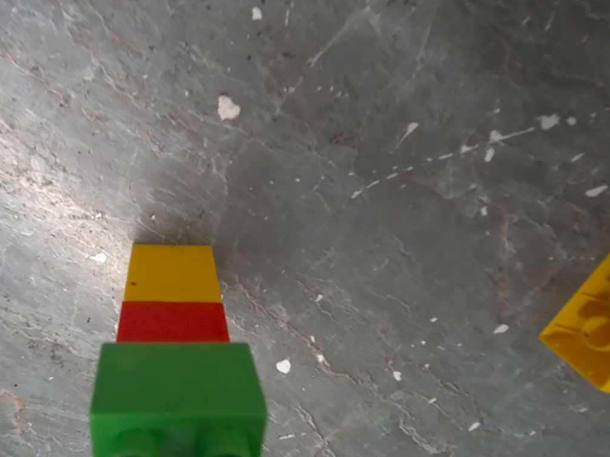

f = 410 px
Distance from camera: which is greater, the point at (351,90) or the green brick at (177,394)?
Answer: The point at (351,90)
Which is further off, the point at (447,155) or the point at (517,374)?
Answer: The point at (517,374)
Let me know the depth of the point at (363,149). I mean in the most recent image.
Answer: 0.161m
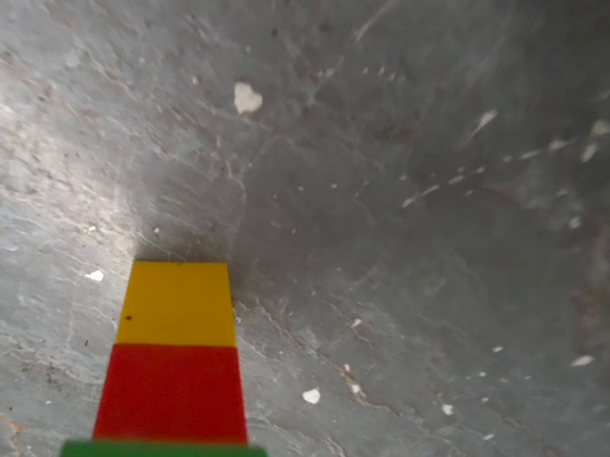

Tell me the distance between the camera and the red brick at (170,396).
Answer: 0.085m
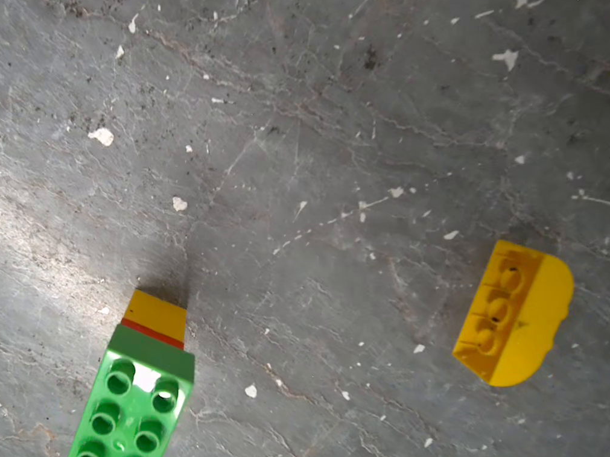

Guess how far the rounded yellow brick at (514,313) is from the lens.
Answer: 0.236m
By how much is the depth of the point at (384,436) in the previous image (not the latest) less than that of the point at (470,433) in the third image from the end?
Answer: 0.055m
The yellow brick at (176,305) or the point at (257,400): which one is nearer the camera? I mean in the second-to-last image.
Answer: The yellow brick at (176,305)
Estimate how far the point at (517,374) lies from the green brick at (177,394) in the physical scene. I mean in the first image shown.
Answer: 0.204m
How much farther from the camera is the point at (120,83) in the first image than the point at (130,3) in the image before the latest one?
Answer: 0.030m
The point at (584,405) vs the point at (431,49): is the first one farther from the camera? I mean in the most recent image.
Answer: Yes
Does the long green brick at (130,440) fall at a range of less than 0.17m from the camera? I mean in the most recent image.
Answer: Yes
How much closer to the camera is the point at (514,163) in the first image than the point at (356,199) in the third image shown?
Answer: 0.051m
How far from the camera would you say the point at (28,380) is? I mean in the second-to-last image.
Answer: 0.136m
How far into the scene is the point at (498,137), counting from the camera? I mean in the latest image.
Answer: 0.244m
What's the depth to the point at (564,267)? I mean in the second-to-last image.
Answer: 0.163m
